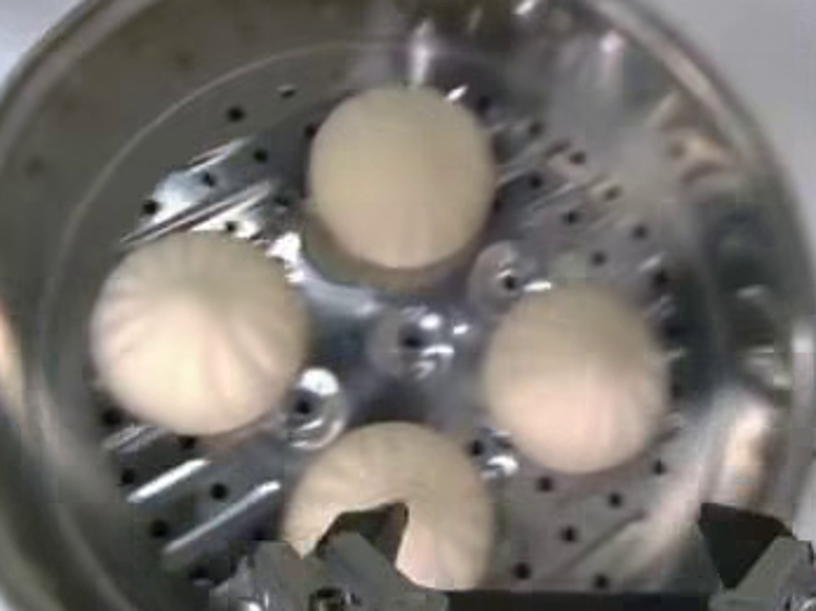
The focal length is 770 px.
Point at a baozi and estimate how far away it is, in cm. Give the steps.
Location: (400, 172)
Endpoints: (309, 178), (495, 178)
Apparent span = 495 - 309 = 186 px
True span ≈ 7.5 cm
Distance from the camera = focal length · true span / apparent span = 770 · 7.5 / 186 = 31.0 cm
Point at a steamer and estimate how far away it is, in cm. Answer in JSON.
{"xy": [17, 207], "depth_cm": 26.2}
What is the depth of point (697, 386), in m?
0.34
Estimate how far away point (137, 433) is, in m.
0.30
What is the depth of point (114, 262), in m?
0.31
